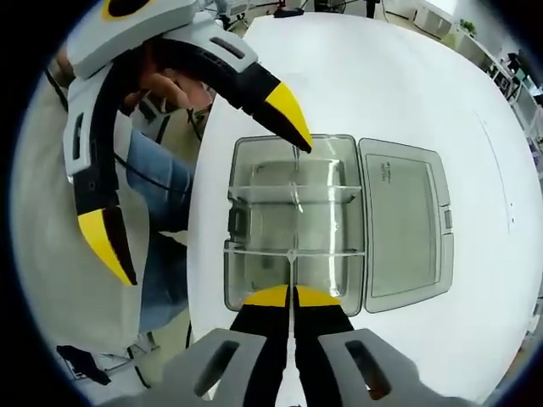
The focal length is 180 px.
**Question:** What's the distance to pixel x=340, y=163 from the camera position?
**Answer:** ~193 mm

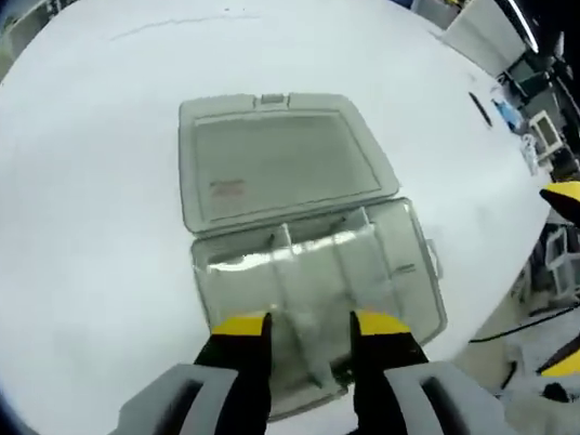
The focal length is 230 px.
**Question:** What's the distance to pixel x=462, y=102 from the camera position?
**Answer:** ~385 mm

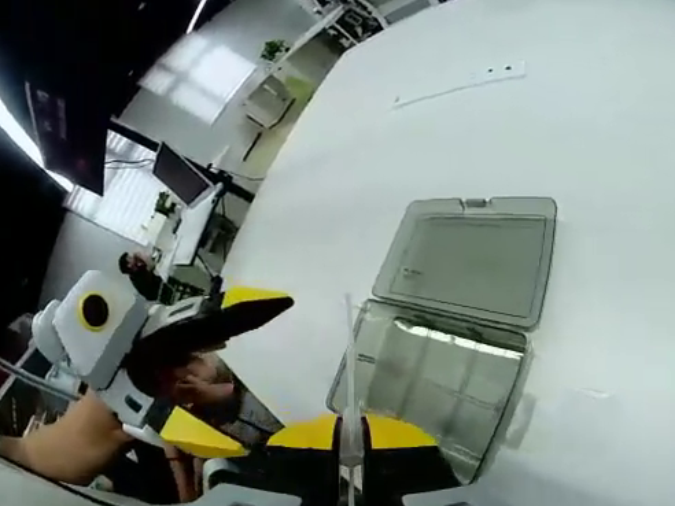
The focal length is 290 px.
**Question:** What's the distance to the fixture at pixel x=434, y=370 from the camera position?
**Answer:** ~239 mm

